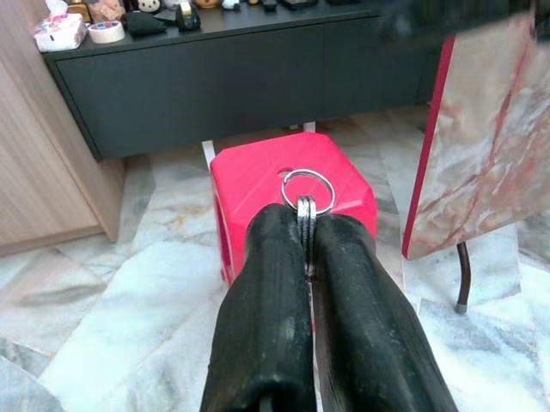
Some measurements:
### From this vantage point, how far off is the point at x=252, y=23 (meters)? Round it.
1.01m

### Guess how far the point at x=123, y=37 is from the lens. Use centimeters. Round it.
98cm

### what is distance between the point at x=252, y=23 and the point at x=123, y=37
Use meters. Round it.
0.37m

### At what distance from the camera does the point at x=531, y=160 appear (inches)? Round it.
28in

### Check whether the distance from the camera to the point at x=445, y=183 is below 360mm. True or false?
false

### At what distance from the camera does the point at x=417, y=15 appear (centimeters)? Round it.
18cm

